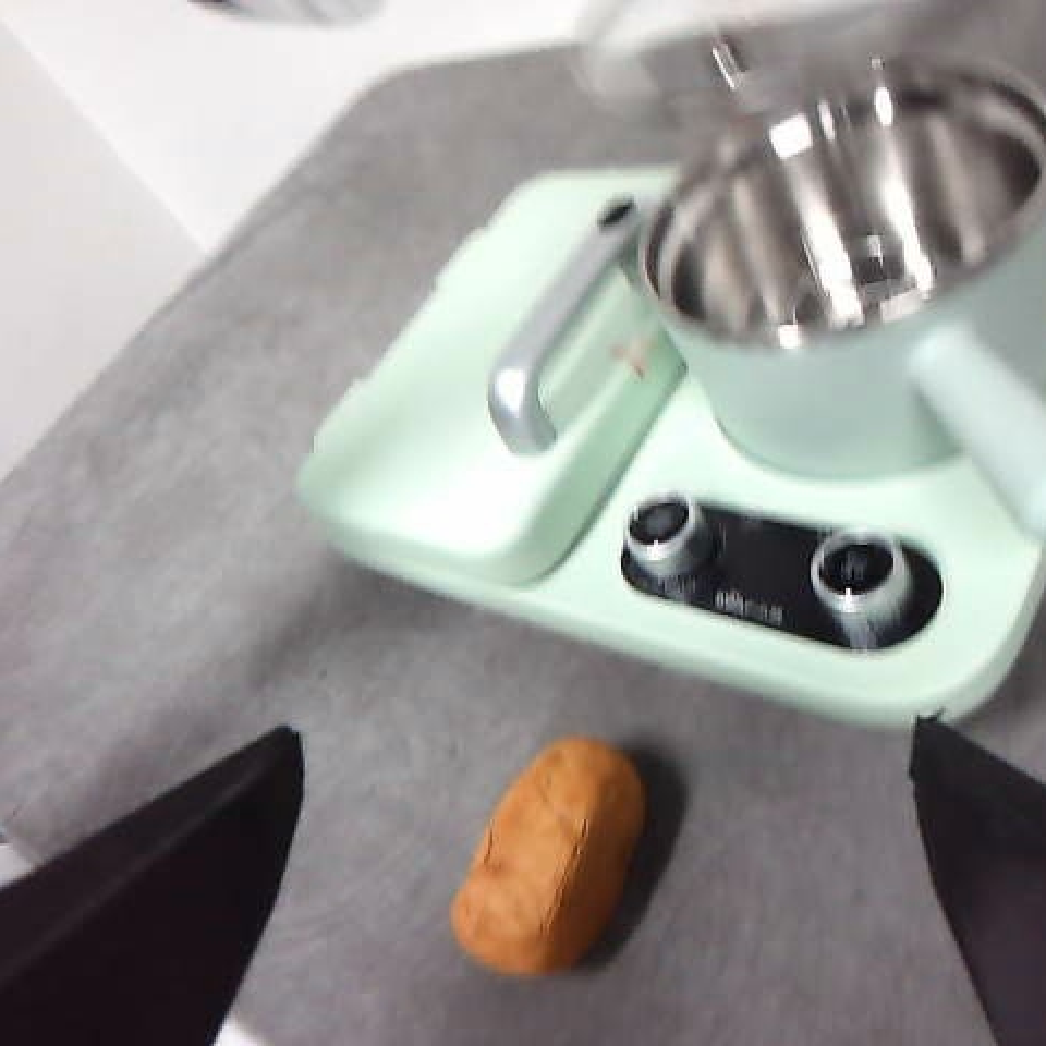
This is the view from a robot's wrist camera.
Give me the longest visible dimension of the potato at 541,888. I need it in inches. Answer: 3.5 in
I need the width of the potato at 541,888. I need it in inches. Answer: 2.2 in
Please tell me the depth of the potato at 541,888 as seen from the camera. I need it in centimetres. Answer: 35.6 cm
